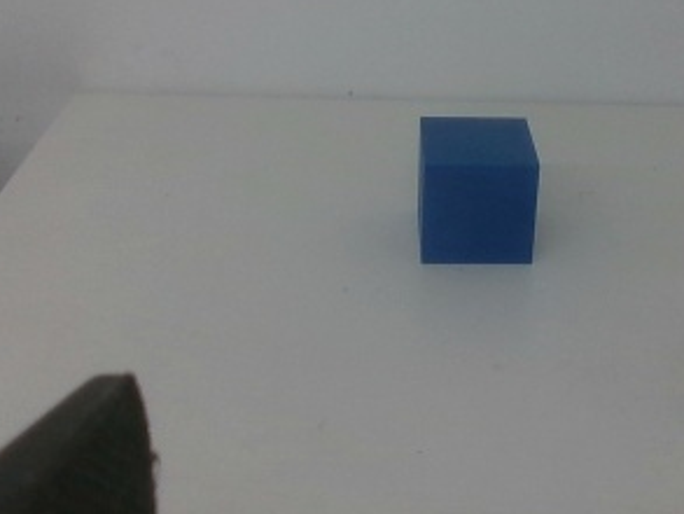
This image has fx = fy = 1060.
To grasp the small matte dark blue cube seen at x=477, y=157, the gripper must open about 5.1 cm.
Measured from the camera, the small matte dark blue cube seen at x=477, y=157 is 47.3 cm away.
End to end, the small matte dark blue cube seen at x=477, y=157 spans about 7.2 cm.
